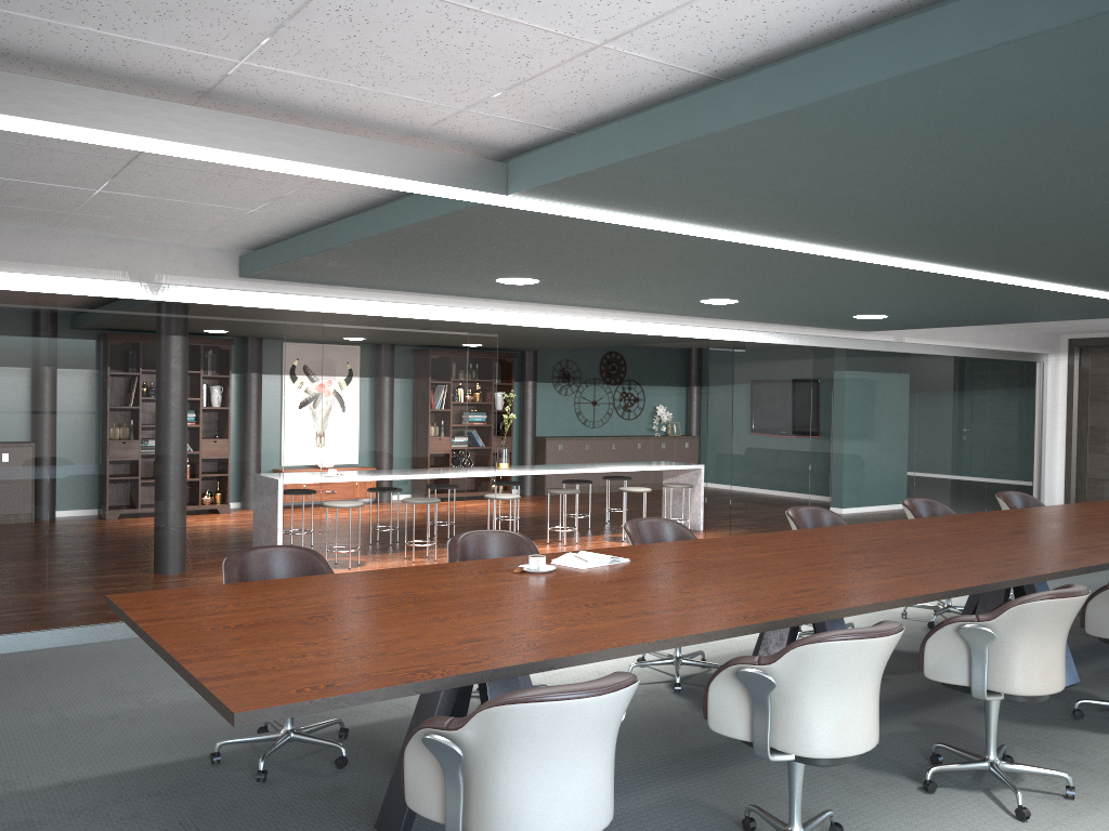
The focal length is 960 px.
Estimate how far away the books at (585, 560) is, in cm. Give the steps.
Opposite edges: (552, 559), (630, 559)
True span ≈ 31.6 cm
Span in the image = 630 - 552 = 78 px
Distance from the camera = focal length · true span / span in the image = 960 · 31.6 / 78 = 388.9 cm
